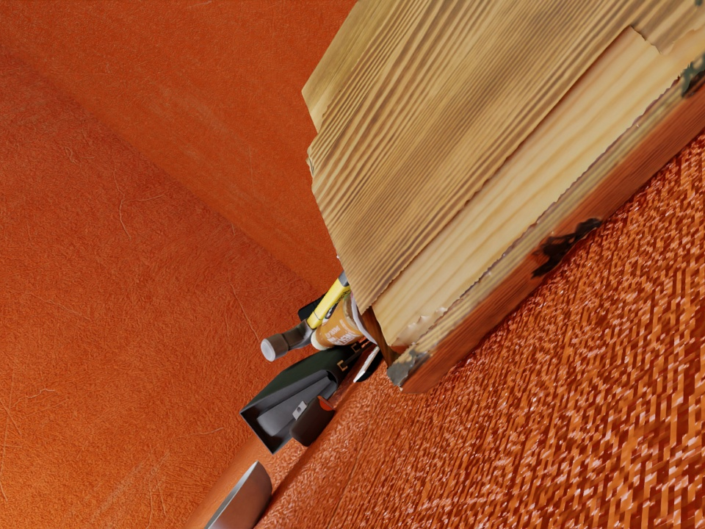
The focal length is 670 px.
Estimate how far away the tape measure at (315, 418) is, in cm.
81.6
